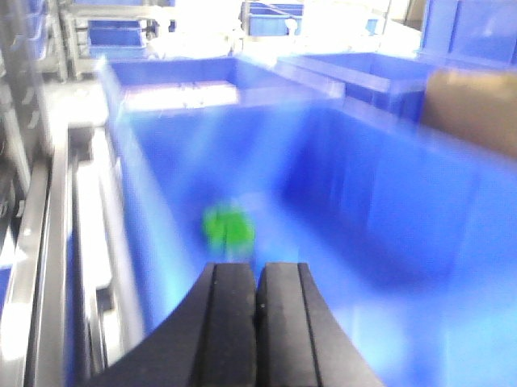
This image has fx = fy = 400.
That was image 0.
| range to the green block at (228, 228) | 51 centimetres |
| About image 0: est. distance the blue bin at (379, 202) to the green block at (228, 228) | 20 centimetres |
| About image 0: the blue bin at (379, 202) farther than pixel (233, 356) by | 45 centimetres |
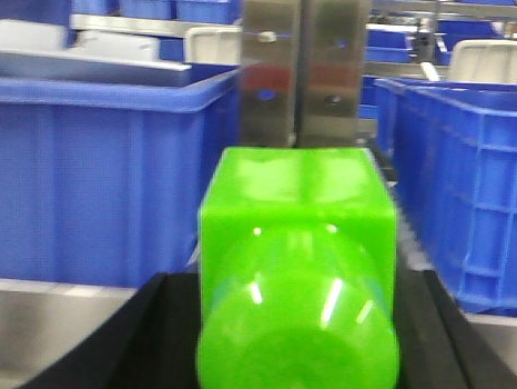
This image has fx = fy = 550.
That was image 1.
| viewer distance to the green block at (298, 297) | 8 centimetres |
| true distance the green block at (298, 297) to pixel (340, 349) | 1 centimetre |
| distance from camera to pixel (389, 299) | 9 centimetres |
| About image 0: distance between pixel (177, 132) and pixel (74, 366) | 29 centimetres |
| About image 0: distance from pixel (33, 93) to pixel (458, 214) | 70 centimetres |
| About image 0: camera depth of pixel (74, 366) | 36 centimetres |
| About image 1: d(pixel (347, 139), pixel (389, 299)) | 37 centimetres |
